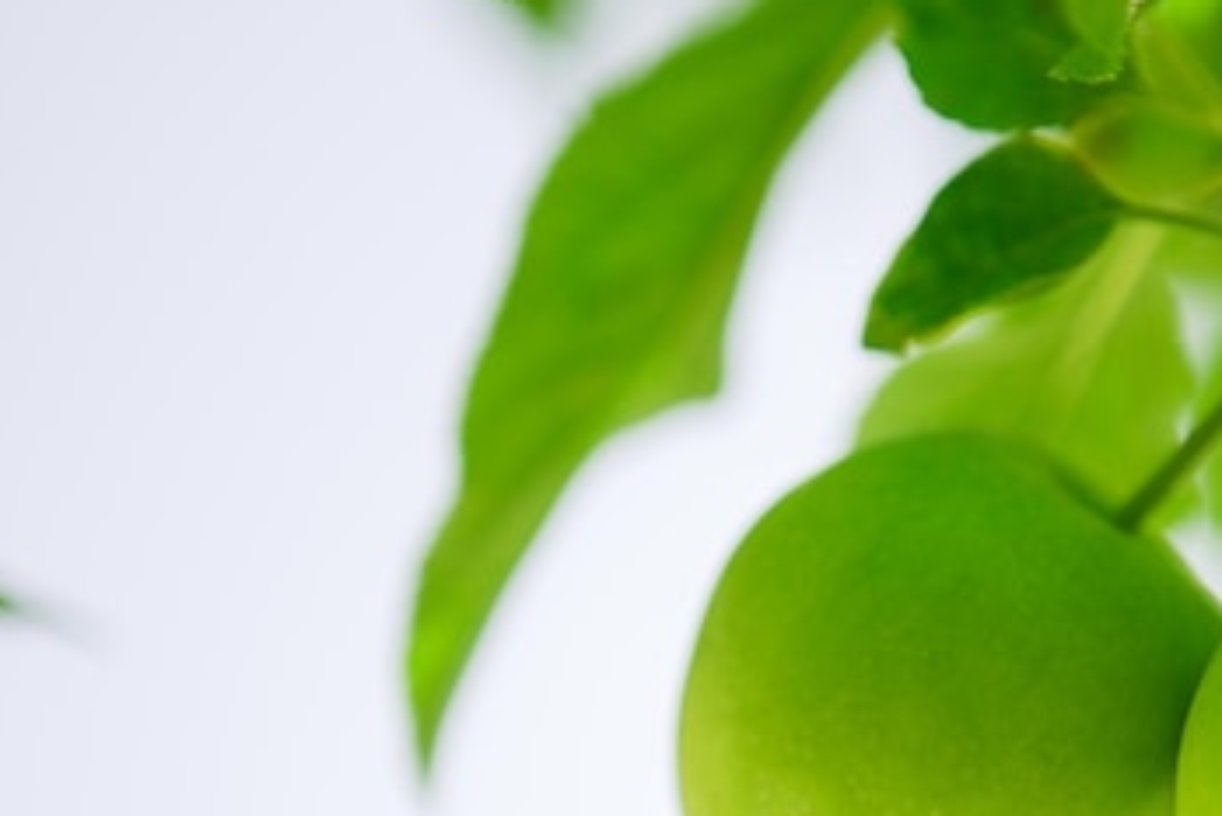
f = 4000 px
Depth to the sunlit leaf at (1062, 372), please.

about 45.6 centimetres

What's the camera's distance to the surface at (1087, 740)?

about 36.3 centimetres

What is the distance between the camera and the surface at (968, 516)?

about 37.0 centimetres

